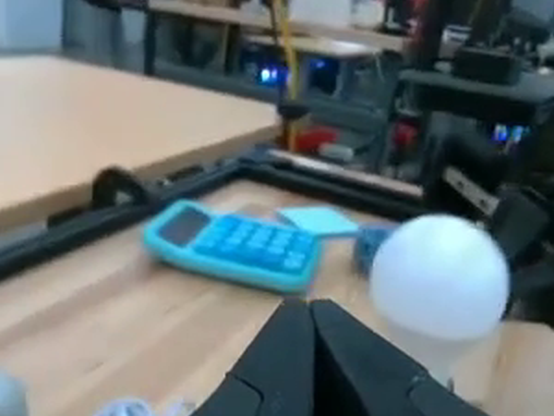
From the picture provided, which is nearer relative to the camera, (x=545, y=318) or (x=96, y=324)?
(x=545, y=318)

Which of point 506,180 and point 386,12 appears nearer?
point 506,180

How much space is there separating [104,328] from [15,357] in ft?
0.21

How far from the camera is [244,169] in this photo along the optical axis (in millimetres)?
797

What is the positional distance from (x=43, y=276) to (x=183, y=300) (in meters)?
0.12

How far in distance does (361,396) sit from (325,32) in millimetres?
2466

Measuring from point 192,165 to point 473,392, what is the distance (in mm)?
553

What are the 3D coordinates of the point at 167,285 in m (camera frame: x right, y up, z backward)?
(-0.092, -0.065, -0.494)

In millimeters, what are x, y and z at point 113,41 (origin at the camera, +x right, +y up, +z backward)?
(-1189, 1203, -4341)

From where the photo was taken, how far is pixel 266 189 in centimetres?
77.5

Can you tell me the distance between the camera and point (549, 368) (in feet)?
1.48

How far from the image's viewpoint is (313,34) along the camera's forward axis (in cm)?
246.2

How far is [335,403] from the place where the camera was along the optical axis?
8.3cm

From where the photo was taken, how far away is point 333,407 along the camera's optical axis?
84 mm

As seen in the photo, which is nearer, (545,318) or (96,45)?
(545,318)

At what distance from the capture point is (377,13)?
2.58m

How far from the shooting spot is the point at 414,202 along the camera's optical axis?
0.77 m

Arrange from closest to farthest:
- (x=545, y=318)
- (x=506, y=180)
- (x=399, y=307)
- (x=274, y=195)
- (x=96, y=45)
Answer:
1. (x=399, y=307)
2. (x=545, y=318)
3. (x=506, y=180)
4. (x=274, y=195)
5. (x=96, y=45)

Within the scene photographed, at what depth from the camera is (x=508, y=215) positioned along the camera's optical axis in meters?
0.36

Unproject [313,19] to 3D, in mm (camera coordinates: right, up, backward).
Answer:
(145, 770, -2482)

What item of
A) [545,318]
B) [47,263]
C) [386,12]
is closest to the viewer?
[545,318]

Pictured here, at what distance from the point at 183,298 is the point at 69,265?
10.8cm

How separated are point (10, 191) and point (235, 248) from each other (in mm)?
256
